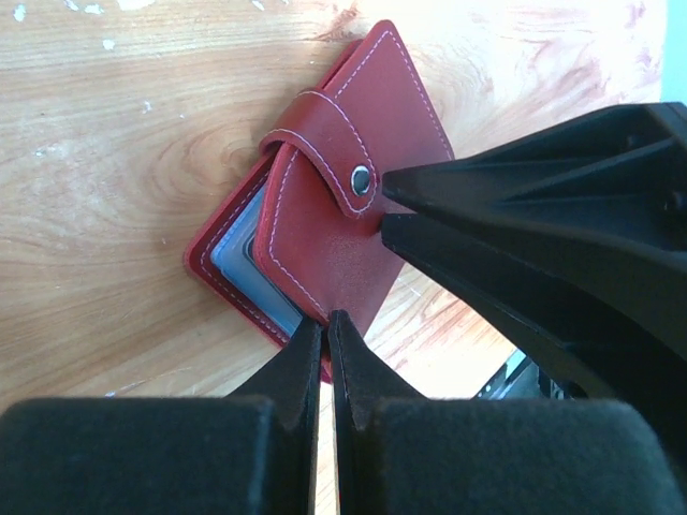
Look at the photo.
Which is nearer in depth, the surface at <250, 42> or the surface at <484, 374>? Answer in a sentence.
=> The surface at <250, 42> is closest.
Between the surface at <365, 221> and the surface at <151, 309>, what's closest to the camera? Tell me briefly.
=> the surface at <151, 309>
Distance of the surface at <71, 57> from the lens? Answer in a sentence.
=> It's 0.104 m away.
